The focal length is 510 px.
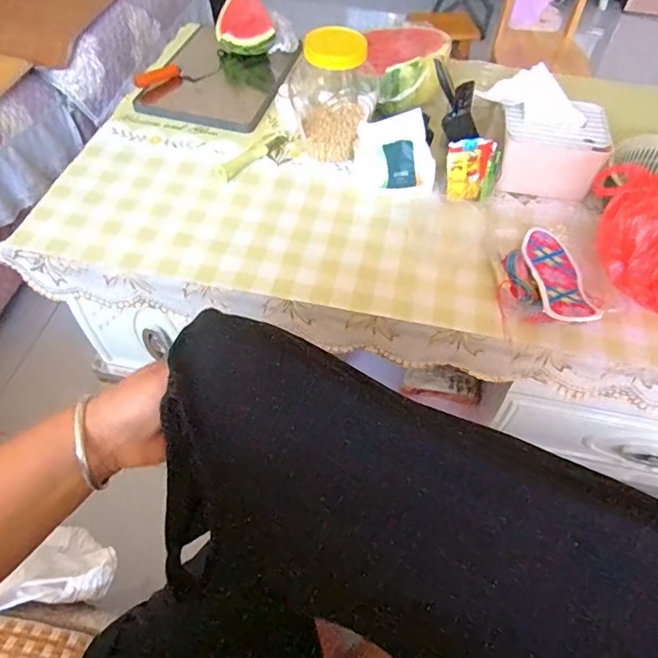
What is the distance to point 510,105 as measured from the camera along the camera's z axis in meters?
0.841

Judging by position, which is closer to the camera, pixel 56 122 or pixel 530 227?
pixel 530 227

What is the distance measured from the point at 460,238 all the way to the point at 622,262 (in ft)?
0.738

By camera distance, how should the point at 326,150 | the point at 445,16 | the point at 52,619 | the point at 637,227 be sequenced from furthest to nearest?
the point at 445,16 → the point at 326,150 → the point at 637,227 → the point at 52,619

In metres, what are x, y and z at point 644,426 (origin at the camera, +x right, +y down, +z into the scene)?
(0.509, 0.157, 0.824)

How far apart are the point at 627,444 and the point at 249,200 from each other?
0.769 meters

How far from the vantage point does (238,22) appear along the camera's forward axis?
1.035 metres

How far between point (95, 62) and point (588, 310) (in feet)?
4.349

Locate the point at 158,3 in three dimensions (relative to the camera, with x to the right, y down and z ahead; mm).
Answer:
(-526, -1005, 1577)

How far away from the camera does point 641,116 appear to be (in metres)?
0.996

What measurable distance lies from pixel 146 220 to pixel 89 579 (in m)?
0.520

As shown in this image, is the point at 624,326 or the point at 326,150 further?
the point at 326,150

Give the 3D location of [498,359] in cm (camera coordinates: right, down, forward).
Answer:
(24.5, 4.4, 73.7)

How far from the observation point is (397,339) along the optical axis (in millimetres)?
744

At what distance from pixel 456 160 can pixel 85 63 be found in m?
1.032

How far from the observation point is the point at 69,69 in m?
1.281

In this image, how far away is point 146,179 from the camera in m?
0.879

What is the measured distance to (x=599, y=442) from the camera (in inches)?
35.18

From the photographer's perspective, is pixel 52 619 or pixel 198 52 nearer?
pixel 52 619

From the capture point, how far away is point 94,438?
0.339 m

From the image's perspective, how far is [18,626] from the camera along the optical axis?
0.548 m

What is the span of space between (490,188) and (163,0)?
1352 mm

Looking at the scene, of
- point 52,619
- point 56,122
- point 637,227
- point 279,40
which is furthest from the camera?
point 56,122
